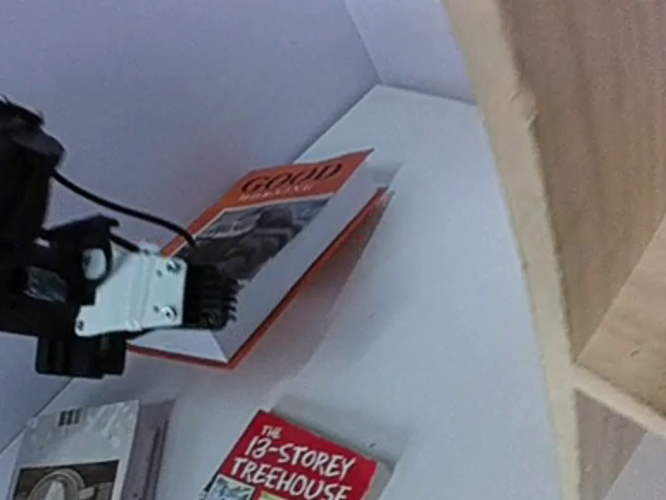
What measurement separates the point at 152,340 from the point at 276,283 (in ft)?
0.376

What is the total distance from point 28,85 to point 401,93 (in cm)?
44.5

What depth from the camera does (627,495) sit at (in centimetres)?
33.3

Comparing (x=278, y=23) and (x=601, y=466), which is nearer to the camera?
(x=601, y=466)

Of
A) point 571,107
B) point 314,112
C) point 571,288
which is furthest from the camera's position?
point 314,112

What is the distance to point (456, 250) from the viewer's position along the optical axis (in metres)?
0.530

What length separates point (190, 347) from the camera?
1.458 feet

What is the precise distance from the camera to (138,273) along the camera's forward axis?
1.084 feet

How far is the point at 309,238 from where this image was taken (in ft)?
1.665

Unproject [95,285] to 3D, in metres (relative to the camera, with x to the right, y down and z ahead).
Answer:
(-0.142, 0.020, 0.335)

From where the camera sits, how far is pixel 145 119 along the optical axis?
0.591 m

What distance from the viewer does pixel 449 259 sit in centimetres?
52.6

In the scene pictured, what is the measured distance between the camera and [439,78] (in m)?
0.701

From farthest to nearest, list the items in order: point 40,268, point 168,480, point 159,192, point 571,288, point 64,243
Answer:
point 159,192 > point 168,480 > point 64,243 > point 40,268 > point 571,288

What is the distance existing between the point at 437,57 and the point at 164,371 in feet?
1.537

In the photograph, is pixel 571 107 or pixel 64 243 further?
pixel 64 243

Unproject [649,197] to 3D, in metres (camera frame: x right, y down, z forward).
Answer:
(0.113, -0.020, 0.191)

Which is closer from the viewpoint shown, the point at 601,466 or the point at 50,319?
the point at 601,466

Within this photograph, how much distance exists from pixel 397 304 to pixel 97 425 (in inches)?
11.57

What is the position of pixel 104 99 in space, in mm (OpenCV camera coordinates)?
(-226, -155, 553)

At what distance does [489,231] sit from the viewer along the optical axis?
1.737 ft

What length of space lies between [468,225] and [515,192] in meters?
0.410

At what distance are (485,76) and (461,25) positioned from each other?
1.3cm
